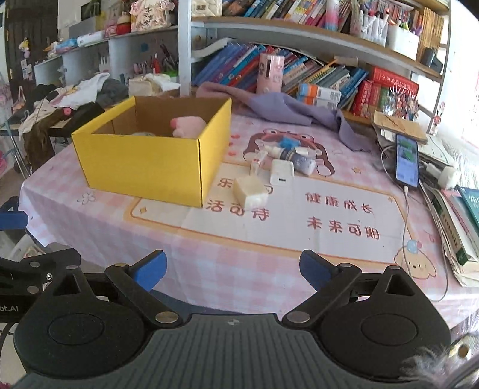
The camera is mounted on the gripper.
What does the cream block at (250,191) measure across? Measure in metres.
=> roughly 0.055 m
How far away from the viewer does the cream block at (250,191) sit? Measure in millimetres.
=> 345 mm from the camera.
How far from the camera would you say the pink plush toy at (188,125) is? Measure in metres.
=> 0.428 m, roughly.
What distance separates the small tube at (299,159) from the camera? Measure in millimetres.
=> 433 mm from the camera.
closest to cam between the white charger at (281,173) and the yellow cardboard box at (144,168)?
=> The yellow cardboard box is closer to the camera.
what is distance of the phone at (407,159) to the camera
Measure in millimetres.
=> It's about 443 mm away.
